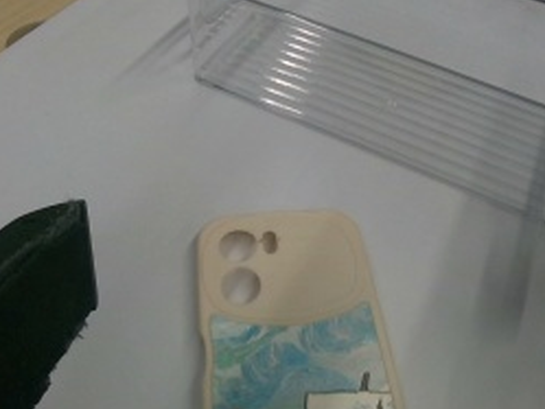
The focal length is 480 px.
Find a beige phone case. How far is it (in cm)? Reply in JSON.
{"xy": [303, 390], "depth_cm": 19.2}
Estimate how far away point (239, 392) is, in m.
0.19
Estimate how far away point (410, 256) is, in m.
0.25
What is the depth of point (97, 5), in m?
0.35
